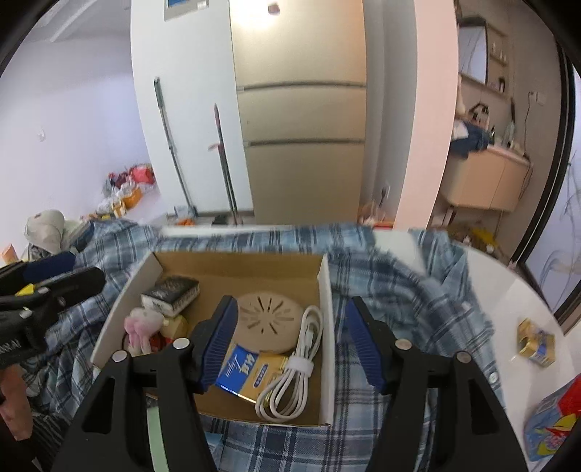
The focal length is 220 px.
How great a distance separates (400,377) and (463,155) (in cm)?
128.5

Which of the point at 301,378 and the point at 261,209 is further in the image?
the point at 261,209

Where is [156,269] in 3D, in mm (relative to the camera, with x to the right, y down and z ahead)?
(-192, 39, 279)

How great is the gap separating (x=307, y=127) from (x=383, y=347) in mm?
905

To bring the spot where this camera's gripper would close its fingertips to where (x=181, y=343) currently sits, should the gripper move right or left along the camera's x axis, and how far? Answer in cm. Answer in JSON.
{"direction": "left", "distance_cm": 4.3}

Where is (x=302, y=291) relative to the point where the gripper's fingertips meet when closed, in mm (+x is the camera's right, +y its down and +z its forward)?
(14, 23, 137)

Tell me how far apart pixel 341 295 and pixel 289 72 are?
0.83 m

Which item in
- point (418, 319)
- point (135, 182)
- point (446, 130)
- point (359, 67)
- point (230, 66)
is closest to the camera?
point (418, 319)

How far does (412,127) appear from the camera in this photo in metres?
0.84

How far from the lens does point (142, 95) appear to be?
108.4 centimetres

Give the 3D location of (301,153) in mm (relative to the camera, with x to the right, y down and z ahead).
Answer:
(51, -380, 896)

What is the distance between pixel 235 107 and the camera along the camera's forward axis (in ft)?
3.94

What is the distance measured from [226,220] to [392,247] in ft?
5.03

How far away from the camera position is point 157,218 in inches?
72.07

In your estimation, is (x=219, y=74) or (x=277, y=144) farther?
(x=219, y=74)

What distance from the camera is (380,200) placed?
54.55 inches

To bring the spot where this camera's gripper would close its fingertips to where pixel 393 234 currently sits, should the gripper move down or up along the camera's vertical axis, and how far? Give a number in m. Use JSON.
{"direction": "up", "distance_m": 0.050}

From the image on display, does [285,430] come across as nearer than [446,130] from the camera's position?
Yes

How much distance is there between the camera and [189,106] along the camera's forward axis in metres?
1.18

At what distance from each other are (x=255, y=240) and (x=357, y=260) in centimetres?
15.7

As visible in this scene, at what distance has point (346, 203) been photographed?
1039 millimetres

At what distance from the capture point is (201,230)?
38.4 centimetres

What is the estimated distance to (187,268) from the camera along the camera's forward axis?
286 millimetres

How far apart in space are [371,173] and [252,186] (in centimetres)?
89.7

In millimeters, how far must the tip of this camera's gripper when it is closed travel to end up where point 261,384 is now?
99

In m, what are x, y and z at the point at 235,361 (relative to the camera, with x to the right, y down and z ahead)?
(-0.050, 0.111, 0.182)

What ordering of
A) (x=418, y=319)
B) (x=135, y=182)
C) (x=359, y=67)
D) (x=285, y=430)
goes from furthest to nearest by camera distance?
(x=135, y=182) → (x=359, y=67) → (x=418, y=319) → (x=285, y=430)
